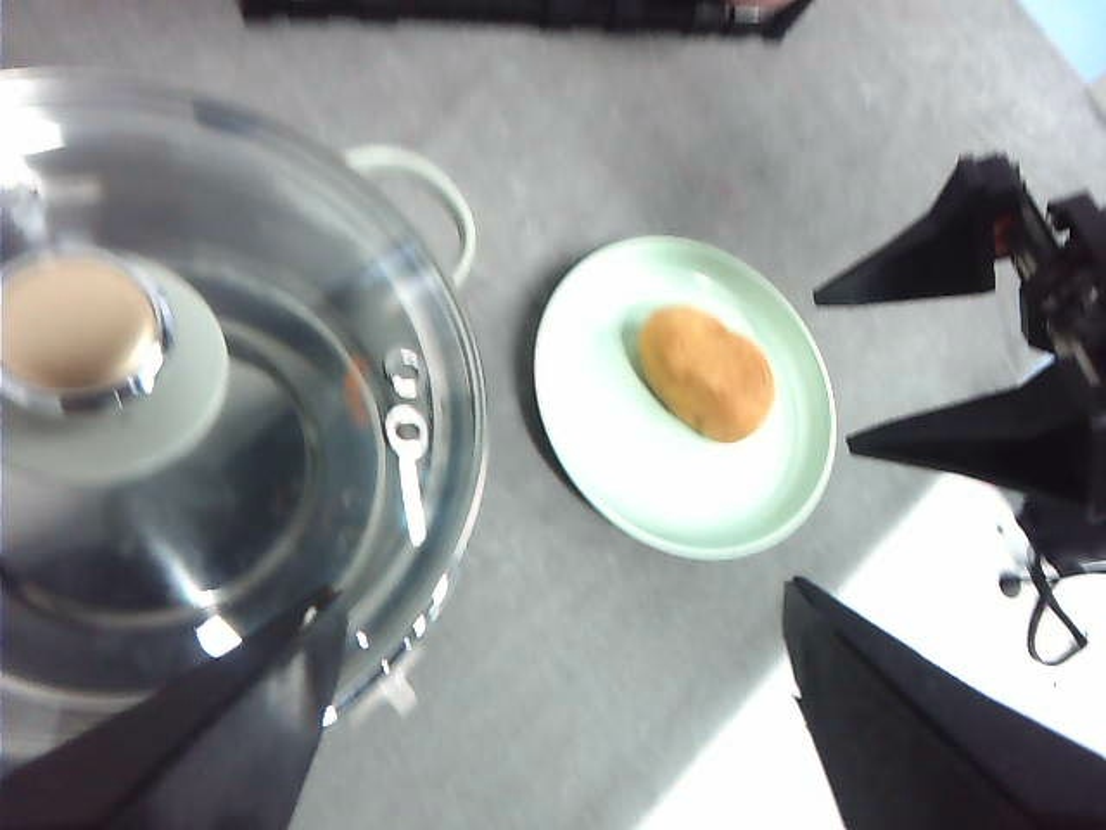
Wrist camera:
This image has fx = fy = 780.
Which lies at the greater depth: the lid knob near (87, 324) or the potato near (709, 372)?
The potato

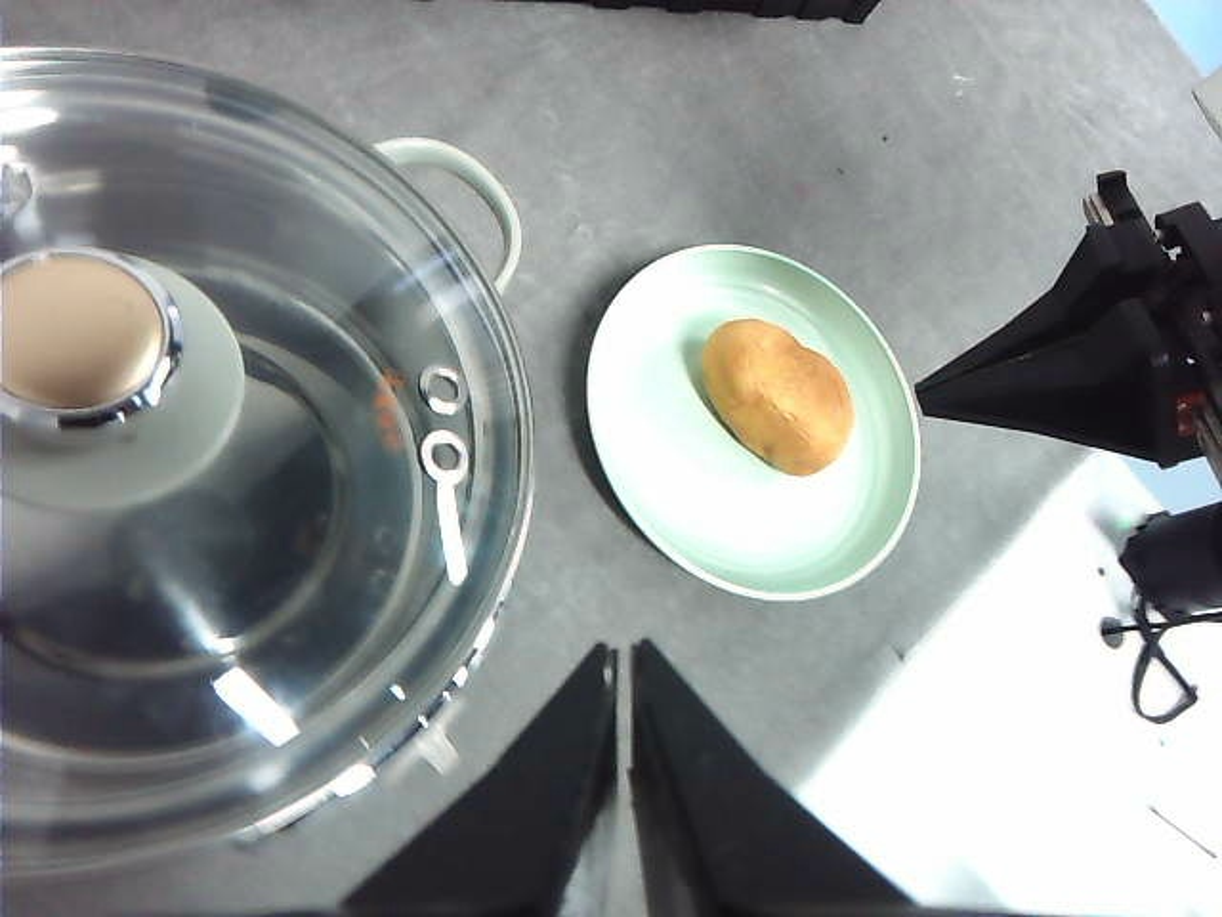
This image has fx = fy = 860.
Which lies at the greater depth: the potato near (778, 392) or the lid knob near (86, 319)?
The potato

